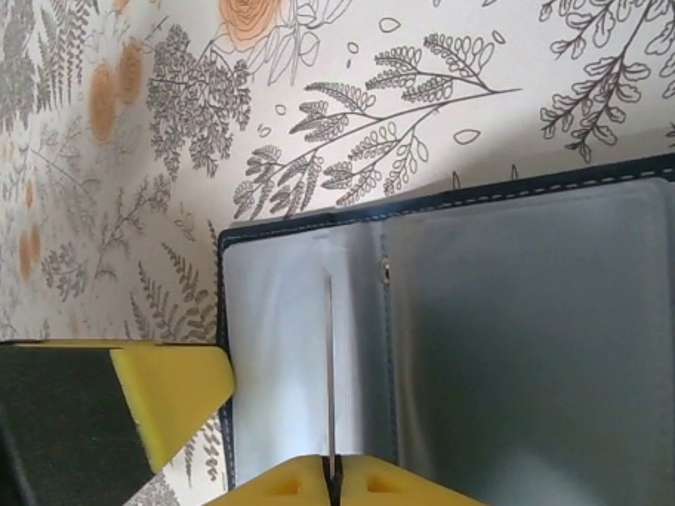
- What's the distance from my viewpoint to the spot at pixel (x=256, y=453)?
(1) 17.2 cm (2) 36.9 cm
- 1
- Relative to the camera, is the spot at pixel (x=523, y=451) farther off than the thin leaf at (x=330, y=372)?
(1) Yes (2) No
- 2
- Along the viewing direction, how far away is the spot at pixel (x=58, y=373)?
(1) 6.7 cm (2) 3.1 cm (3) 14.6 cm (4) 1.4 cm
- 3
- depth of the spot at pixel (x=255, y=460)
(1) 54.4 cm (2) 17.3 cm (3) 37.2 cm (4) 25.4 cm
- 2
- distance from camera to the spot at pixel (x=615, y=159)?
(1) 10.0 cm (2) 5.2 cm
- 1
